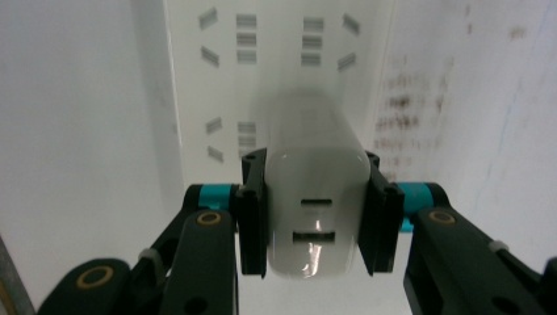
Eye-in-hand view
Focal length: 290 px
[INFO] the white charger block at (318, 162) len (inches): 2.7
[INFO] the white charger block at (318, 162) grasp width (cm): 2.9
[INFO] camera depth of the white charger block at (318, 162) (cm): 7.9
